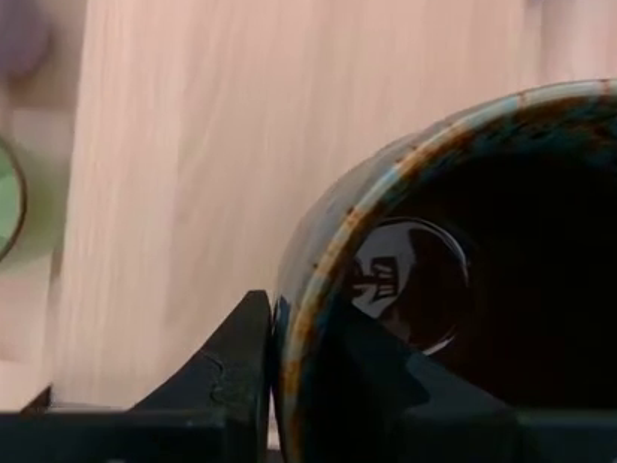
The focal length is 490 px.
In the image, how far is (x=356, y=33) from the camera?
218mm

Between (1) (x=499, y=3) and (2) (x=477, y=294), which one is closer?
(2) (x=477, y=294)

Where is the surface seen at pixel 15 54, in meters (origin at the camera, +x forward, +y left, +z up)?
(0.297, 0.192, 0.116)

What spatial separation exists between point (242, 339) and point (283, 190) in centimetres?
13.9

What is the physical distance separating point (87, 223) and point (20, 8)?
169 millimetres

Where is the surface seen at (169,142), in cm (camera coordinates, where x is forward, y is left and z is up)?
(20.8, 6.1, 3.9)

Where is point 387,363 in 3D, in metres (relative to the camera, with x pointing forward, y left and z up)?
(0.074, -0.011, -0.019)

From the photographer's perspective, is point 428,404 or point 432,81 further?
point 432,81

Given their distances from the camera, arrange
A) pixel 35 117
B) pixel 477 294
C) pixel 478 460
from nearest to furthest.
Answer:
pixel 478 460 < pixel 477 294 < pixel 35 117

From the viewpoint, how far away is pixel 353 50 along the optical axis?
21.8 cm

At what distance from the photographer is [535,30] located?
38.5 cm

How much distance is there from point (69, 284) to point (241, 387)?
16.8 cm

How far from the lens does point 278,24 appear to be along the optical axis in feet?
0.703

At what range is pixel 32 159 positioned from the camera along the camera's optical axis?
339 millimetres

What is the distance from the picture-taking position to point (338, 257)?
0.079 m

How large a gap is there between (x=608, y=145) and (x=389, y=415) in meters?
0.081

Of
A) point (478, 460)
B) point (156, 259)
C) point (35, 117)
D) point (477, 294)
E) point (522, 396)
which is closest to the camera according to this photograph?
point (478, 460)

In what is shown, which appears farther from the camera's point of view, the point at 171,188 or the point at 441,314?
the point at 171,188

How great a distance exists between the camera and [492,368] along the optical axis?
0.174 m

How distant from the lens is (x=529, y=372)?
16.3 cm

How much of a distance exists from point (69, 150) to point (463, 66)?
0.272 metres

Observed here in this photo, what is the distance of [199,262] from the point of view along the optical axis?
210 millimetres

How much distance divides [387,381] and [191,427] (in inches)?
1.56
